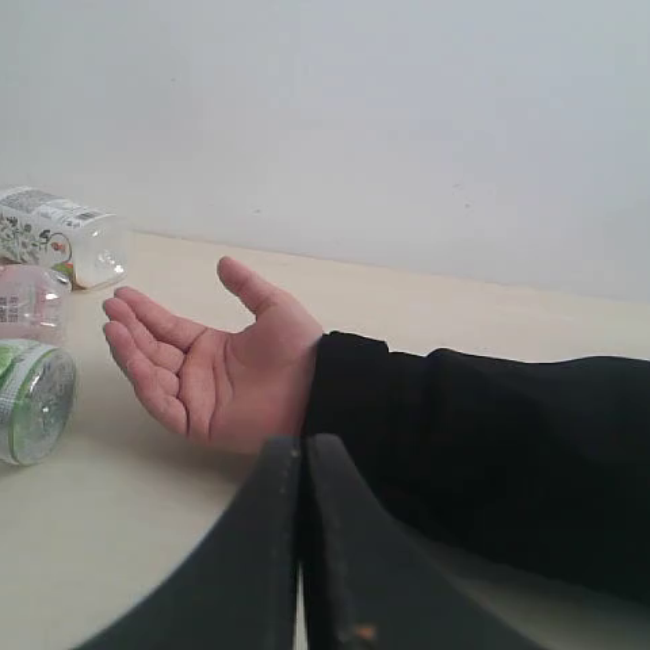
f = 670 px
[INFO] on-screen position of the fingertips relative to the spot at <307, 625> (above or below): Above
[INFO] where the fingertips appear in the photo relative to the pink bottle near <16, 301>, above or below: Below
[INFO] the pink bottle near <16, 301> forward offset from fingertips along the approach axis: 32.6 centimeters
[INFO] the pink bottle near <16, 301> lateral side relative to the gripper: Left
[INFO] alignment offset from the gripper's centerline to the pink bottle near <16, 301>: 18.8 centimeters to the left, 8.7 centimeters down
